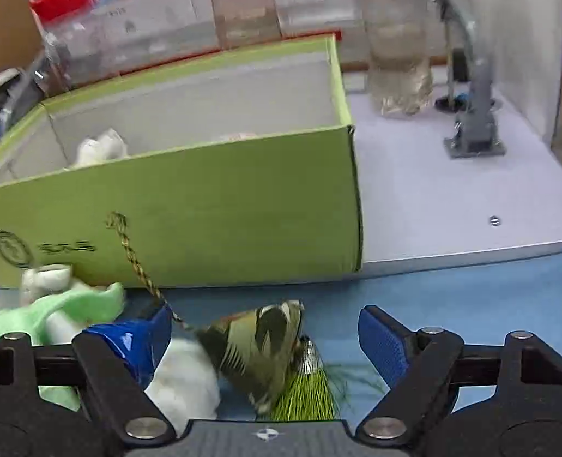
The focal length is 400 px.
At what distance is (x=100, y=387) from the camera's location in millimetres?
67

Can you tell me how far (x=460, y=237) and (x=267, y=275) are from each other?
0.386 ft

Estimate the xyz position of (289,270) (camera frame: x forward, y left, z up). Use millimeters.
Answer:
(224, -5, -23)

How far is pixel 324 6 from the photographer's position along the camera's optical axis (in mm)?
352

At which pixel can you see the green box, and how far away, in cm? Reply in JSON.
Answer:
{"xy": [173, 213], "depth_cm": 20.1}

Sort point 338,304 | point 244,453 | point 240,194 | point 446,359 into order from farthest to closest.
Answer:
point 338,304 → point 240,194 → point 446,359 → point 244,453

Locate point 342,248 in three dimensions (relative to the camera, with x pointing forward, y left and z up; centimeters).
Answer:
(21.0, -3.2, -1.1)

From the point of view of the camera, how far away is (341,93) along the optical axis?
0.191 m

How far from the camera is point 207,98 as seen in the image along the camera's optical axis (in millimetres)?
322

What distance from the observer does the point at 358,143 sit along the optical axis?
1.082 ft

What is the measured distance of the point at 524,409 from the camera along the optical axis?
0.182 ft

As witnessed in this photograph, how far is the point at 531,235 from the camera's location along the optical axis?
0.713 ft

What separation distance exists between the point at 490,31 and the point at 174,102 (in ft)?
1.087

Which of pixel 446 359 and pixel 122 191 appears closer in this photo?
pixel 446 359

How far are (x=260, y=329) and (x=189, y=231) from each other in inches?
2.56

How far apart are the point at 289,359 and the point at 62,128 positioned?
30.9 cm

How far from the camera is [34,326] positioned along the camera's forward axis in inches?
5.88

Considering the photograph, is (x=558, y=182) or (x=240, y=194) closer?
(x=240, y=194)
